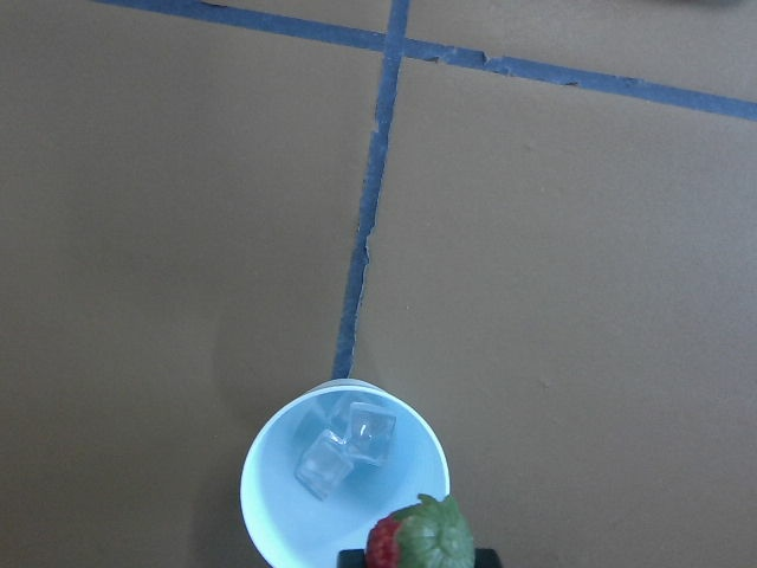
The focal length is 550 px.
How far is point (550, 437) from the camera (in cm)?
29.2
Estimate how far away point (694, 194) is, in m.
0.30
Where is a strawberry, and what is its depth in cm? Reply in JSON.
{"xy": [416, 541], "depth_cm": 14.7}
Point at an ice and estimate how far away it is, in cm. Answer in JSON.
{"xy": [353, 439], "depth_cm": 27.4}
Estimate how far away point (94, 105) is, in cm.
28.0
